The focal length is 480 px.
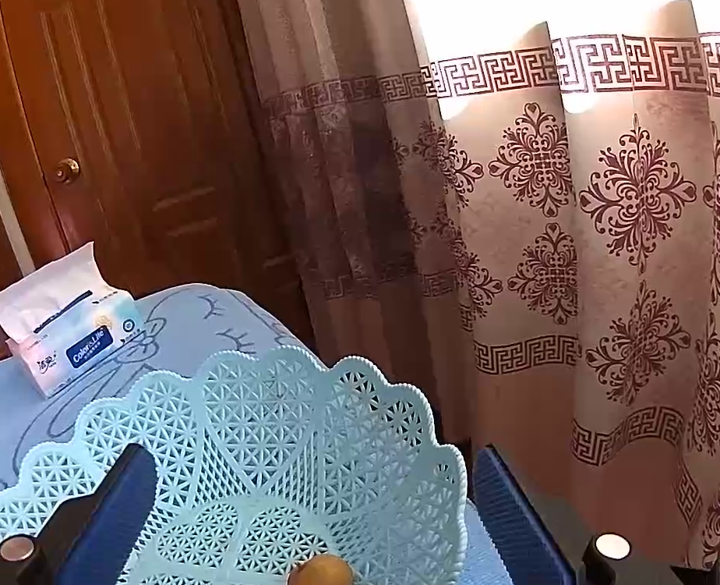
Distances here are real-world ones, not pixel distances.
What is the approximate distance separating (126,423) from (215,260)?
1.153m

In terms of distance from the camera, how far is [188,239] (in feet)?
4.277

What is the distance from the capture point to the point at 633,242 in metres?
0.382

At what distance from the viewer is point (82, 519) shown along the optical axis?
0.237 ft

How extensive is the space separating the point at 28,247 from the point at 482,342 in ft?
4.127

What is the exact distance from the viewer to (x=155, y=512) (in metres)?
0.219

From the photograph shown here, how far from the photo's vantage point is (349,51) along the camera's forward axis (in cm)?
83.2

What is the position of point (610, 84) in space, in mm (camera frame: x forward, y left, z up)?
(332, -211, 173)

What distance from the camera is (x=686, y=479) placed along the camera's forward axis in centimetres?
37.9

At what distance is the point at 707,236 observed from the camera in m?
0.372

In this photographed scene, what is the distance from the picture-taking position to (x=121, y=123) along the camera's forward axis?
1.149 meters

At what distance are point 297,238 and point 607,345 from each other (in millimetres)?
822

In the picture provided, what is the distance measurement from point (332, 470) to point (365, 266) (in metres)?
0.772

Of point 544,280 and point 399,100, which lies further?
point 399,100

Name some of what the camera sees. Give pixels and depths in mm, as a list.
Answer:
- pale blue lattice basket [254,437]: 245 mm
- kiwi [322,584]: 152 mm

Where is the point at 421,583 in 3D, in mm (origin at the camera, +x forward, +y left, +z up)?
(138, -23, -96)

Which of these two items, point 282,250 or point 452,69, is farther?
point 282,250

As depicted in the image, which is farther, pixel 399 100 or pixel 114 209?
pixel 114 209
